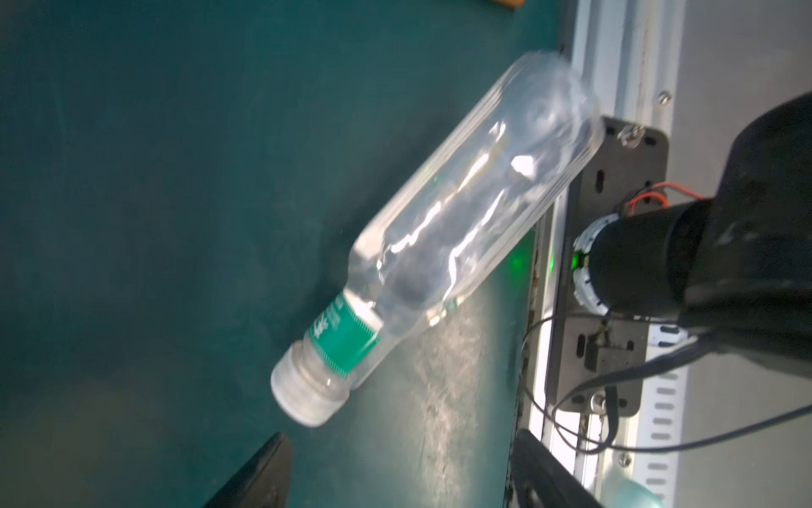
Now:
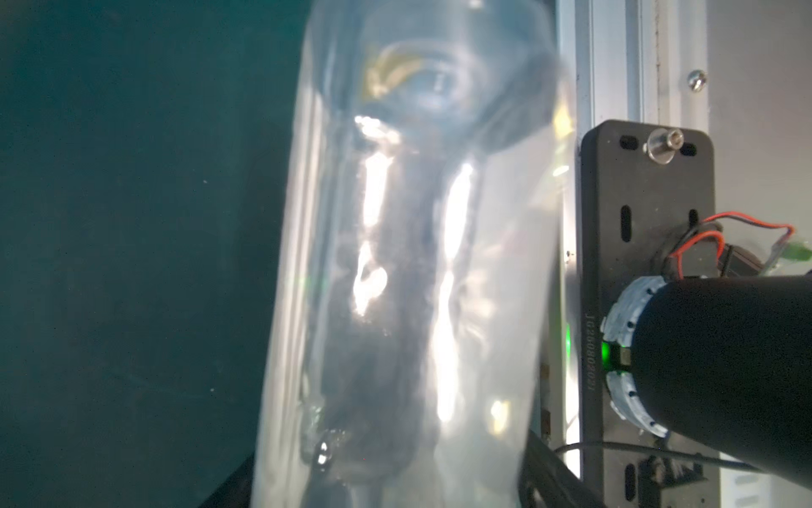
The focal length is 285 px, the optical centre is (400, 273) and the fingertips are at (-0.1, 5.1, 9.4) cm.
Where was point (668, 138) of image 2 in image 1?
[634, 131]
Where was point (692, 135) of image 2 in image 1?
[653, 132]
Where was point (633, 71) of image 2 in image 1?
[622, 86]
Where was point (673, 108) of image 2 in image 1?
[646, 114]
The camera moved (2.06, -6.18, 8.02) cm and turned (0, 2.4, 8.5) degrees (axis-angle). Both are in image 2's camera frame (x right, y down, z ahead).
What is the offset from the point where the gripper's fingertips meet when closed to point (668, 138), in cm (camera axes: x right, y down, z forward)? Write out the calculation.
Same point in image 1: (634, 131)
Lens distortion: small
With the camera's turn undone = (634, 131) rotated by (0, -2.4, -8.5) degrees = (592, 104)
Disparity in x = 592 - 668 = -76 px
Pixels from centre = 592 - 400 = 192 px
Depth = (focal length * move right - pixels from centre * move ahead) / disparity = (285 * 2.06 - 192 * 8.02) / (-76) = (587.1 - 1539.84) / (-76) = -952.74 / (-76) = 12.5 cm
Right of the camera ~ 11.8 cm
Down from the camera ~ -5.6 cm
Offset = (right, down, depth) - fingertips = (11.8, -5.6, 12.5) - (-0.1, 5.1, 9.4) = (11.9, -10.7, 3.1) cm
Would closing now pinch that exact spot? no
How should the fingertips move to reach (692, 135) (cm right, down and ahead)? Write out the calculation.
Same point in image 1: (653, 132)
Lens distortion: small
With the camera's turn undone = (653, 132) rotated by (0, -2.4, -8.5) degrees = (610, 103)
Disparity in x = 610 - 692 = -82 px
Pixels from centre = 610 - 400 = 210 px
Depth = (focal length * move right - pixels from centre * move ahead) / disparity = (285 * 2.06 - 210 * 8.02) / (-82) = (587.1 - 1684.2) / (-82) = -1097.1 / (-82) = 13.4 cm
Right of the camera ~ 13.8 cm
Down from the camera ~ -6.1 cm
Offset = (right, down, depth) - fingertips = (13.8, -6.1, 13.4) - (-0.1, 5.1, 9.4) = (13.9, -11.2, 4.0) cm
Would closing now pinch that exact spot? no
